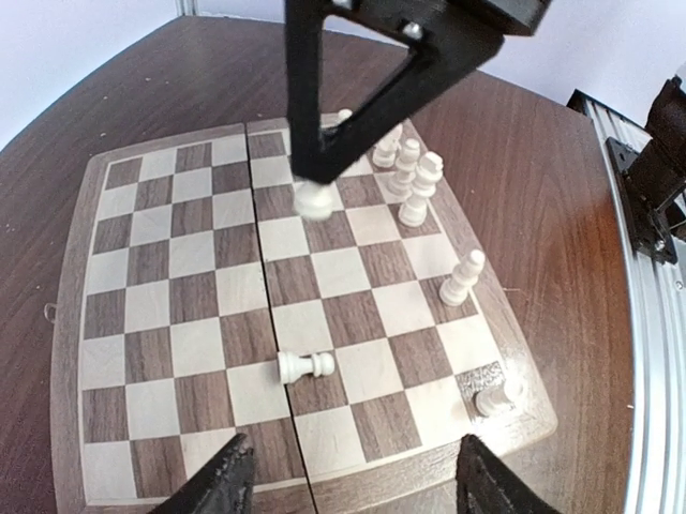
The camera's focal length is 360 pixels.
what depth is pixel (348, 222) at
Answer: 23.2 cm
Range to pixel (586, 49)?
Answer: 39.7 cm
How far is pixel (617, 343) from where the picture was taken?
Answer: 23.3 cm
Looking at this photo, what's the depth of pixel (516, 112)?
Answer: 38.8 cm
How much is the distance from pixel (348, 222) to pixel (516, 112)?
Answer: 30.4 cm
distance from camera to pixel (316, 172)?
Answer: 11.9 cm
